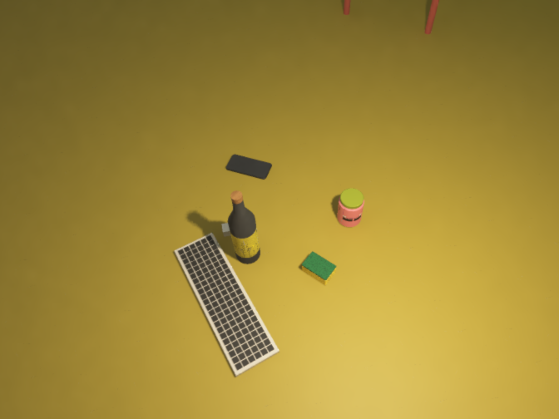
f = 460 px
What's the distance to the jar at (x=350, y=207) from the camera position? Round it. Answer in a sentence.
The estimated depth of the jar at (x=350, y=207) from the camera is 1.4 m.
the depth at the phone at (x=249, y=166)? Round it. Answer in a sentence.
In this image, the depth of the phone at (x=249, y=166) is roughly 1.6 m.
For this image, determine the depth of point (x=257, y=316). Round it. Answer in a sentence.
Point (x=257, y=316) is at a depth of 1.3 m.
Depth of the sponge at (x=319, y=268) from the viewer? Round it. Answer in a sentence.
The z-distance from the camera to the sponge at (x=319, y=268) is 1.3 m.
